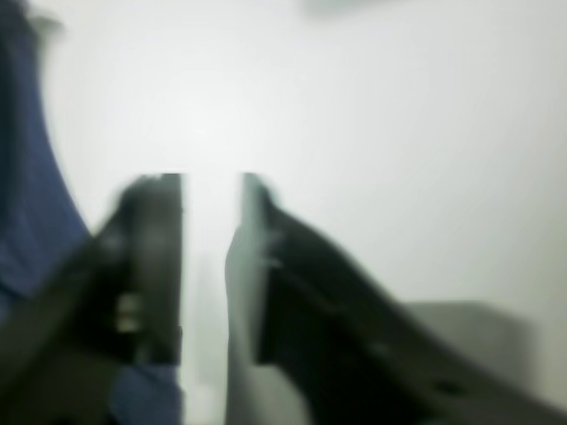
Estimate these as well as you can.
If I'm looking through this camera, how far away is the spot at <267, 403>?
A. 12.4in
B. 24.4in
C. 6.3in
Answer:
C
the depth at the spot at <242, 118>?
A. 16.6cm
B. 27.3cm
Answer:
A
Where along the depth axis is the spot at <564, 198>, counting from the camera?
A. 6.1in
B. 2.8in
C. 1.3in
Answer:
A
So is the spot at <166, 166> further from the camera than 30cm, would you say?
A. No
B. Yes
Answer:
A
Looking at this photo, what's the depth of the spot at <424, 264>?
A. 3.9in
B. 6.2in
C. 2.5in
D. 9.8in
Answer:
B
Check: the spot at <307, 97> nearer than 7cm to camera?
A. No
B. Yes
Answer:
A
